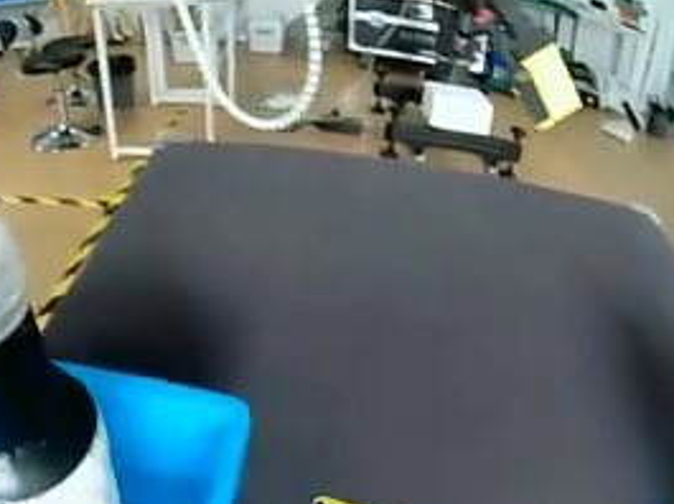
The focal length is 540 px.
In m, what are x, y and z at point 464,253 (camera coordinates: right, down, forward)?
(0.124, -0.001, 0.512)

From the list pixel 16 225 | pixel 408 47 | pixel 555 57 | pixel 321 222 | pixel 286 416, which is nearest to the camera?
pixel 555 57

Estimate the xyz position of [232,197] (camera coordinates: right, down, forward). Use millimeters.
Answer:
(-103, -55, 532)

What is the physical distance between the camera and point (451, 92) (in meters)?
2.386

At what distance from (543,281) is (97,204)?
172.6 cm

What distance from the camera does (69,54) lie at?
211.3 centimetres

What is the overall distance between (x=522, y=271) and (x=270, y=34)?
364.4 centimetres

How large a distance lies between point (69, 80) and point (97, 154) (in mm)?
757

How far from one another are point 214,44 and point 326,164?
2480mm

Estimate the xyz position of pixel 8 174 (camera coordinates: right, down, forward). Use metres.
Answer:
(-1.367, -0.372, 1.981)

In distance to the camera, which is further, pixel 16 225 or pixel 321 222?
pixel 16 225

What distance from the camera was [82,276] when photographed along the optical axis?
15.84 inches

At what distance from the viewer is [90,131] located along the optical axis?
2.343 meters

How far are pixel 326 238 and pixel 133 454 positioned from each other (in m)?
0.281

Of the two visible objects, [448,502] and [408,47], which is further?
[408,47]

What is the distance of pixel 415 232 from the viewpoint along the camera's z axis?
0.525 m

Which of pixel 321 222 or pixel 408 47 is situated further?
pixel 408 47

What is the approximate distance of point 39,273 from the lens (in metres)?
1.483

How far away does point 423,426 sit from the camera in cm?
33.9

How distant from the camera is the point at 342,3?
368.1 centimetres

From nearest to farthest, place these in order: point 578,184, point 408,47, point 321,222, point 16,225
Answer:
point 321,222, point 16,225, point 578,184, point 408,47

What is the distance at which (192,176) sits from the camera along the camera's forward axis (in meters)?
0.557

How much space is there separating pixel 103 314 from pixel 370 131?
243.1 centimetres
